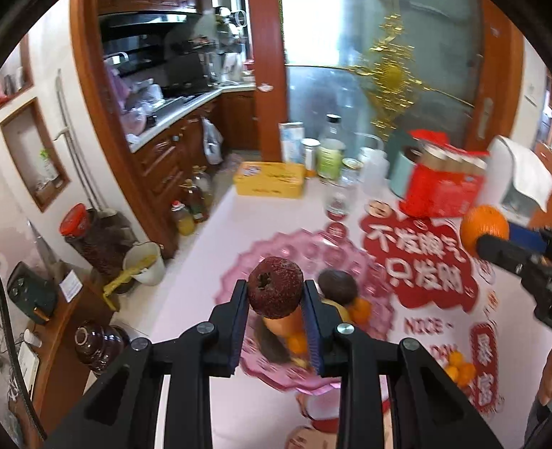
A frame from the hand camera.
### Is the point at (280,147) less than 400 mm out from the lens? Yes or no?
No.

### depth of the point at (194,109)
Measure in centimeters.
145.6

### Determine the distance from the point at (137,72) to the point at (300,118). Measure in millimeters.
1674

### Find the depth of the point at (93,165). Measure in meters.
0.854

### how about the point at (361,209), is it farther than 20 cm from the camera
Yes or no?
Yes.

